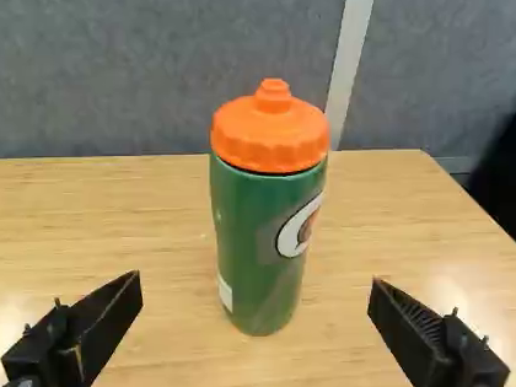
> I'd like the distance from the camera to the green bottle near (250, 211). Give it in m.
0.178 m.
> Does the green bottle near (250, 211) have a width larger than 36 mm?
Yes.
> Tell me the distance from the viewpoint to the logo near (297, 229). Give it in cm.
19.2 cm.
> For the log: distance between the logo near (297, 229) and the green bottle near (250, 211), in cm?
3.6 cm.
